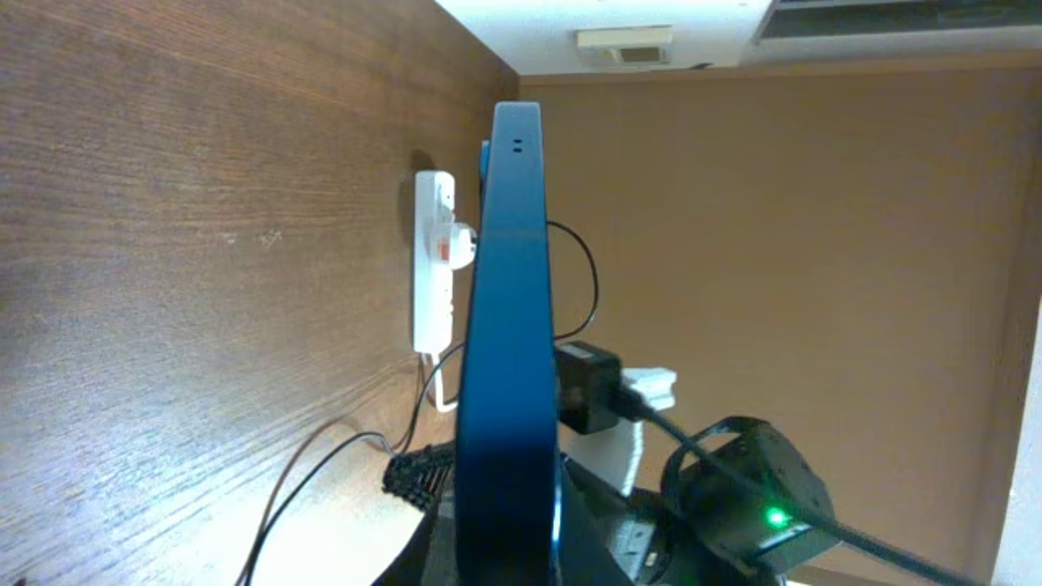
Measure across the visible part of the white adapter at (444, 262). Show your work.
Real size ≈ 20.7 cm
Edges: (444, 171), (444, 349)
Apparent size = 349 - 171 = 178 px
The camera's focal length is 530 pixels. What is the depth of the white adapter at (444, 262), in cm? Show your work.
Depth = focal length · real size / apparent size = 530 · 20.7 / 178 = 61.6 cm
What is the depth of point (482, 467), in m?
0.07
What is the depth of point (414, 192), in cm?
58.0
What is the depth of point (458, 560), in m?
0.06
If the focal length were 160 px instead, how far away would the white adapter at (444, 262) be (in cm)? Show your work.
Depth = focal length · real size / apparent size = 160 · 20.7 / 178 = 18.6 cm
